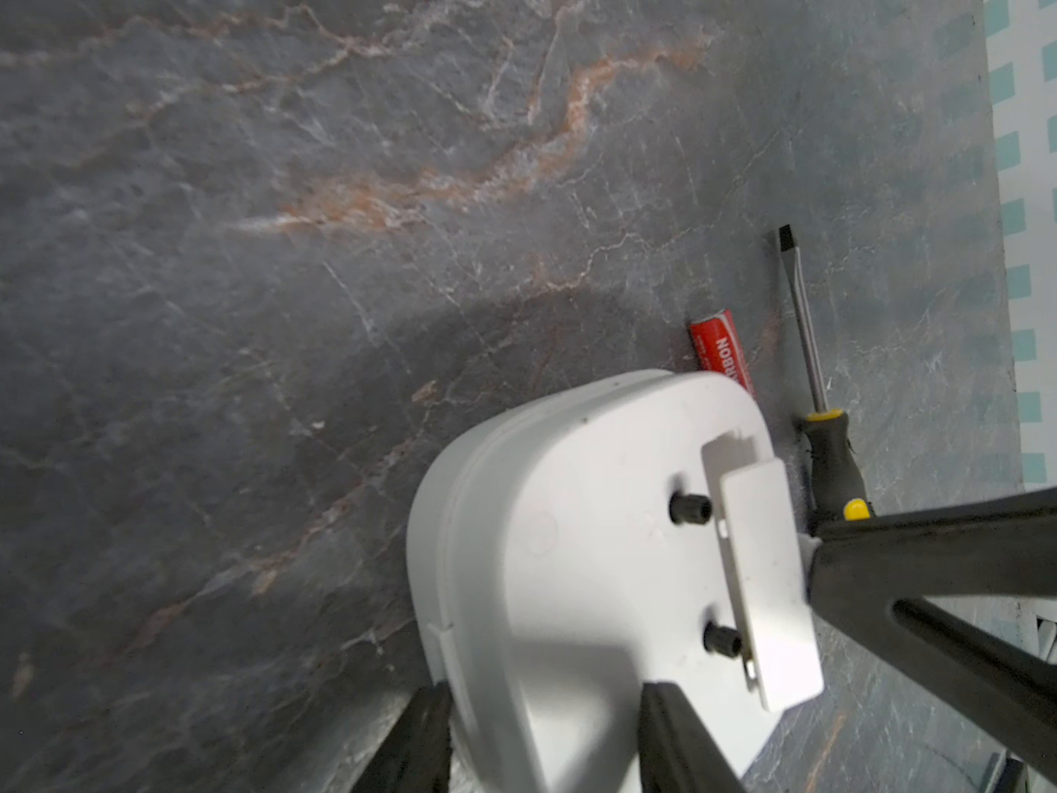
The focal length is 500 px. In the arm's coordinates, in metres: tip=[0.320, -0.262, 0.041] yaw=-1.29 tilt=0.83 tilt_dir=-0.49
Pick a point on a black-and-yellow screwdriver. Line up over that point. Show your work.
Black-and-yellow screwdriver: pixel (836, 480)
Where the gripper would land: (537, 717)
Error right in the picture ≈ 0.163 m
Error up in the picture ≈ 0.042 m
Picture right, in the arm's axes = (cos(yaw), sin(yaw)) = (cos(-1.29), sin(-1.29)) = (0.277, -0.961)
Picture up, in the arm's axes = (-sin(yaw), cos(yaw)) = (0.961, 0.277)
Move = error right × picture right + error up × picture up = 0.163 × (0.277, -0.961) + 0.042 × (0.961, 0.277) = (0.086, -0.145) m
Target = tip + move = (0.320, -0.262) + (0.086, -0.145) = (0.406, -0.407) m
Length of the move = √(0.086² + (-0.145)²) = 0.169 m
Lined up already (within 0.02 m)? 0.169 ≥ 0.02, so no
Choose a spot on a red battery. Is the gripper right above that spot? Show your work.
Red battery: pixel (717, 340)
Where the gripper would land: (537, 717)
Error right in the picture ≈ 0.086 m
Error up in the picture ≈ 0.085 m
Picture right, in the arm's axes = (cos(yaw), sin(yaw)) = (cos(-1.29), sin(-1.29)) = (0.277, -0.961)
Picture up, in the arm's axes = (-sin(yaw), cos(yaw)) = (0.961, 0.277)
Move = error right × picture right + error up × picture up = 0.086 × (0.277, -0.961) + 0.085 × (0.961, 0.277) = (0.106, -0.059) m
Target = tip + move = (0.320, -0.262) + (0.106, -0.059) = (0.426, -0.321) m
Length of the move = √(0.106² + (-0.059)²) = 0.121 m
Lined up (within 0.02 m)? 0.121 ≥ 0.02, so no
